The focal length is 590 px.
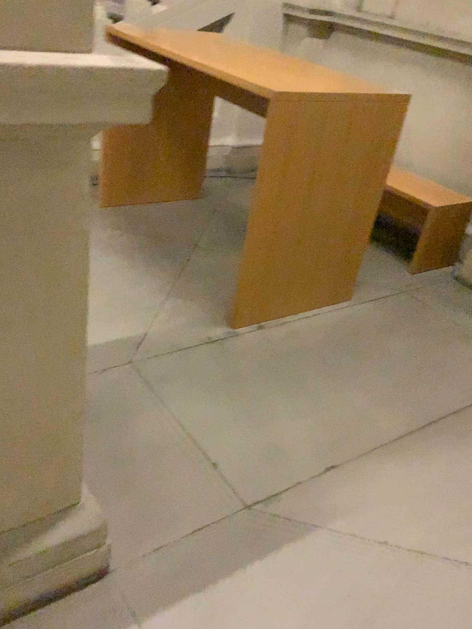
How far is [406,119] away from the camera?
4.07 m

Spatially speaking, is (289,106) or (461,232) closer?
(289,106)

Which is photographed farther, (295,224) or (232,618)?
(295,224)

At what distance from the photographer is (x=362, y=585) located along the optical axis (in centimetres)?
172

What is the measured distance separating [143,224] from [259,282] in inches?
49.3

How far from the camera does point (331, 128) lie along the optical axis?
252 cm

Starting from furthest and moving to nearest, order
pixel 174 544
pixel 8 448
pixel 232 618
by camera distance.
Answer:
pixel 174 544
pixel 232 618
pixel 8 448

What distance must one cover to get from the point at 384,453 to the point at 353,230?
3.92 ft

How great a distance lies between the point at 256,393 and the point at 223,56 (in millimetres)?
1830

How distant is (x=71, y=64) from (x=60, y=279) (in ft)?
1.38

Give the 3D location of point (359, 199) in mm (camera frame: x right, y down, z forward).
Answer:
(601, -561, 2870)

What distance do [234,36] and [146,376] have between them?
10.0 ft

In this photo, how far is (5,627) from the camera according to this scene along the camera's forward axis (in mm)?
1451

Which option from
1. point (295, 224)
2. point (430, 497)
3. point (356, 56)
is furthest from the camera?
point (356, 56)

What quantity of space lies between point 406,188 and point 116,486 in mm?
2646

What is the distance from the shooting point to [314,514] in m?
1.92

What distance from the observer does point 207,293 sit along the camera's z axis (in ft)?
10.1

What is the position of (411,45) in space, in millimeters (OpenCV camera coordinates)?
(1223, -1878, 4083)

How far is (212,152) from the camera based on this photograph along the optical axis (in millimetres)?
4766

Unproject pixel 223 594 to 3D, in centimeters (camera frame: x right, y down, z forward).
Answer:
(-3, 77, 162)

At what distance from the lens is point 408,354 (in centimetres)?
284

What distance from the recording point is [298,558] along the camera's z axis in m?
1.77
